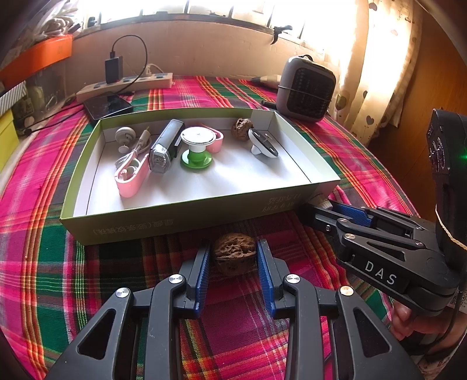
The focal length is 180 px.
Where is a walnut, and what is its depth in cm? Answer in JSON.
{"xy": [234, 250], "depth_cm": 10.8}
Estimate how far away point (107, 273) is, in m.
0.10
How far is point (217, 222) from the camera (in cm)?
13.6
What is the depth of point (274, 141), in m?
0.24
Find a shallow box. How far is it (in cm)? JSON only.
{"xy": [242, 185], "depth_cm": 17.4}
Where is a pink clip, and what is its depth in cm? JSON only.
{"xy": [128, 188], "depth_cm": 13.1}
